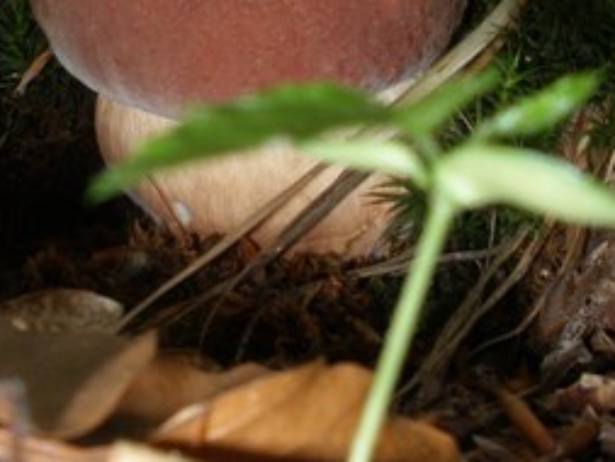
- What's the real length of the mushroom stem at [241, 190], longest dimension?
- 6.3 centimeters
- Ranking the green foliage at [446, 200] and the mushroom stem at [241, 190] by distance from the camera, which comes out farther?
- the mushroom stem
